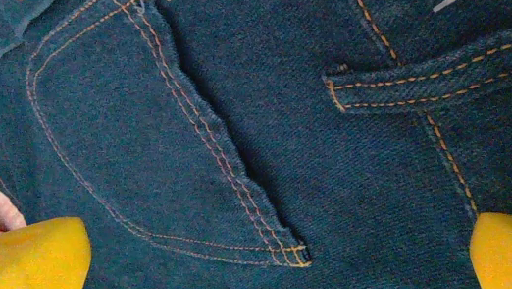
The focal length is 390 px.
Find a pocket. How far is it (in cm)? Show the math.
Position in the image: (127, 123)
Opposite edges: (80, 7), (211, 258)
Span in the image = √((211 - 80)² + (258 - 7)²) = 283 px
Actual span ≈ 12.9 cm
Depth = focal length × actual span / span in the image = 390 × 12.9 / 283 = 17.8 cm
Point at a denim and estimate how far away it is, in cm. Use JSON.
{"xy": [192, 119], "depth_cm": 14.9}
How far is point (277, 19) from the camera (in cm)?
11.5
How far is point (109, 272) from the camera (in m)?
0.268
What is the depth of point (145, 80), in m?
0.154
